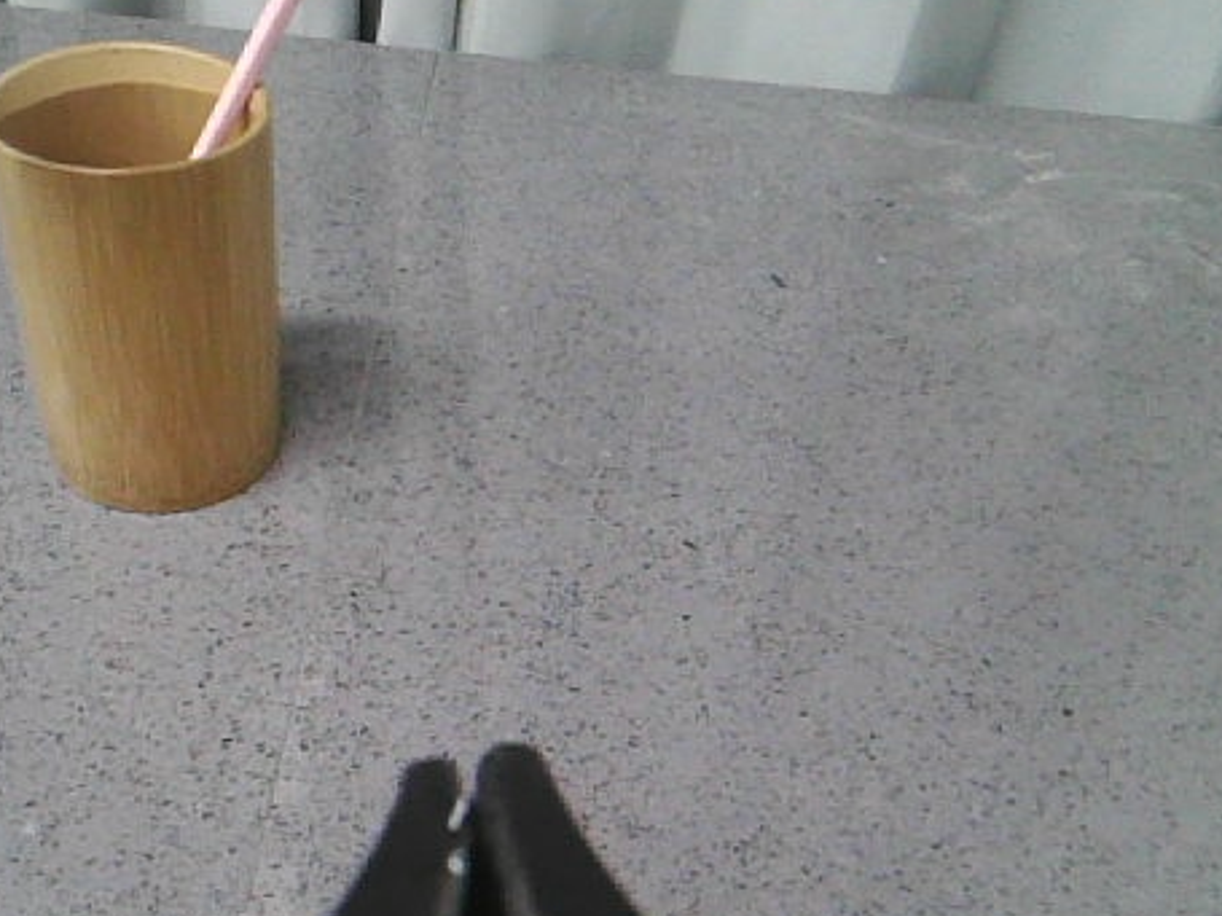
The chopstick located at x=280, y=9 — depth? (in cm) 38.5 cm
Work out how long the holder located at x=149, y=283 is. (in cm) 14.6 cm
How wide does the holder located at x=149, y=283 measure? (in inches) 3.0 in
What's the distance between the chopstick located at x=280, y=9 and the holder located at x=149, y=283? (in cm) 8.9 cm
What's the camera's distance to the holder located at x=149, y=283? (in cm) 37.5 cm
